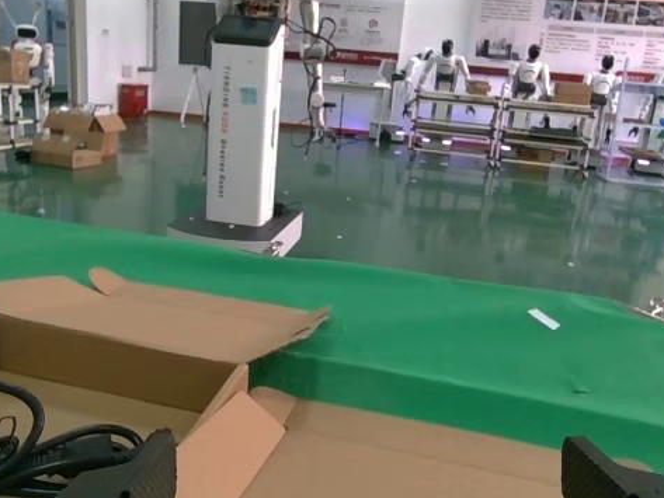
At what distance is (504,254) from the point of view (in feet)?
11.143

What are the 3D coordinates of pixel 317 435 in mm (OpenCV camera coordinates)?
(-11, 147, 441)

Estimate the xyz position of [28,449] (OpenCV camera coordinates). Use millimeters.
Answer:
(-189, 125, 345)

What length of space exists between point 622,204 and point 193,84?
5021 mm

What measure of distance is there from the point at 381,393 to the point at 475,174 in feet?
17.119

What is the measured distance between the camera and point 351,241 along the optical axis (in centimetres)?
339.6

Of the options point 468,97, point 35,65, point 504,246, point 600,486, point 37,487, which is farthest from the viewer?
point 468,97

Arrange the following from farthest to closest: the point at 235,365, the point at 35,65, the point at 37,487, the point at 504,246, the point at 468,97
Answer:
the point at 468,97 > the point at 35,65 > the point at 504,246 > the point at 235,365 > the point at 37,487

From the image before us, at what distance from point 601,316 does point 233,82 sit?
6.752ft

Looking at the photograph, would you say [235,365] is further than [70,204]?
No

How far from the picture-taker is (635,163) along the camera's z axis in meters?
5.755

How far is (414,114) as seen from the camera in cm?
604.4

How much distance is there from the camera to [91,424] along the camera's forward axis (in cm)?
43.1

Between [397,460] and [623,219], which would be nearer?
[397,460]

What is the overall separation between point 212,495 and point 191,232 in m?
2.275

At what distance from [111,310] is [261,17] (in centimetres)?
217.8

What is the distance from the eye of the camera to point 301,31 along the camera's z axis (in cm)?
266.4

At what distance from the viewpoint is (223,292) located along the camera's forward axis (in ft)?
2.328

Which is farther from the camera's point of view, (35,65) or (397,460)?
(35,65)

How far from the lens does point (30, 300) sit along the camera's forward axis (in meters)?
0.545

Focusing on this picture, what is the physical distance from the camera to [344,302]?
27.23 inches

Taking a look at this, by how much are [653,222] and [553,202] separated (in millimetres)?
760

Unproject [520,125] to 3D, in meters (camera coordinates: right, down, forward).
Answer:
(2.042, -1.343, 5.917)
